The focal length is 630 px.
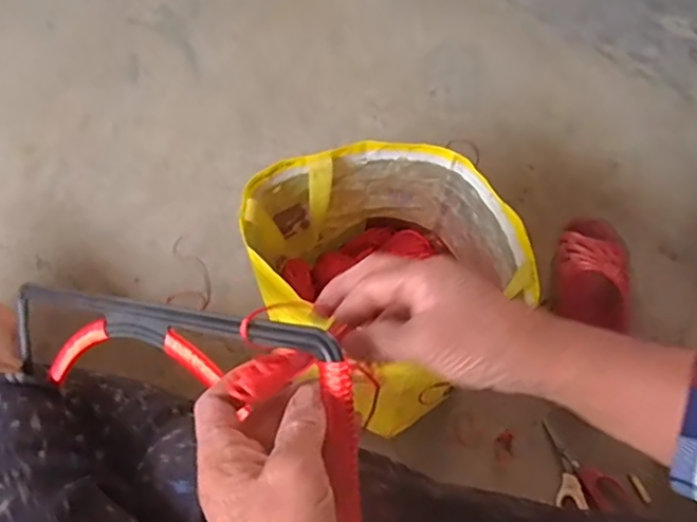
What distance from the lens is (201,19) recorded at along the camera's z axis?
3.242 ft

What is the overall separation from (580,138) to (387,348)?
64.6 centimetres

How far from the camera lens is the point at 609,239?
2.667ft

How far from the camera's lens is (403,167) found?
649mm

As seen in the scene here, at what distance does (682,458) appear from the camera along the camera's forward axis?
1.149 feet

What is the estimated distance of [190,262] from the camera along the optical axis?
33.00 inches

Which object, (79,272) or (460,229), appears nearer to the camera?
(460,229)

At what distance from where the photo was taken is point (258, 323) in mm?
394

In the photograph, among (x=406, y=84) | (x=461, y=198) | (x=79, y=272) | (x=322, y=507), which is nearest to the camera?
(x=322, y=507)

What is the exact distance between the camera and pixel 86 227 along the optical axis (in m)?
0.851

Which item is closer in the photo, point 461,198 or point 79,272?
point 461,198

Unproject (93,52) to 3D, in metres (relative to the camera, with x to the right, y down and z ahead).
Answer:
(-0.388, -0.318, 0.972)

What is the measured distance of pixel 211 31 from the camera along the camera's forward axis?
0.982 meters

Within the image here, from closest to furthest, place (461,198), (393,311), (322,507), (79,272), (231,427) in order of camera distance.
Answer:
(322,507), (231,427), (393,311), (461,198), (79,272)

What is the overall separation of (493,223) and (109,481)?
1.339ft

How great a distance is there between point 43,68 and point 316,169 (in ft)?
1.931

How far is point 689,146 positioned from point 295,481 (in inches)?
31.86

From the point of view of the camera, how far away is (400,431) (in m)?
0.740

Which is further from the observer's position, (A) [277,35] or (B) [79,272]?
(A) [277,35]

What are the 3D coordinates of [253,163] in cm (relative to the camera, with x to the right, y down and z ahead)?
(-13.5, -13.9, 89.9)

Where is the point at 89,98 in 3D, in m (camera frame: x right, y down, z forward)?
(-0.383, -0.240, 0.944)

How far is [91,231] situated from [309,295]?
1.056 feet

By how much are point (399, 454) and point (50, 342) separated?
1.497 feet
